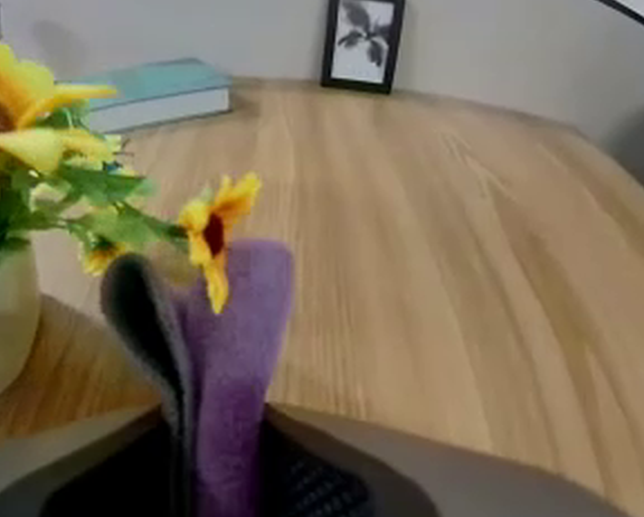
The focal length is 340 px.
which nearer pixel (x=358, y=41) or pixel (x=466, y=419) = pixel (x=466, y=419)
camera depth of pixel (x=479, y=388) = 18.8cm
lens-to-pixel (x=296, y=198) distance = 27.9cm
d(pixel (x=83, y=27), pixel (x=479, y=388)) = 66.8cm
pixel (x=466, y=419) distance from pixel (x=296, y=198) = 19.6cm
z offset pixel (x=83, y=27) from pixel (x=387, y=410) = 21.2cm
camera depth of pixel (x=260, y=215) = 25.5cm
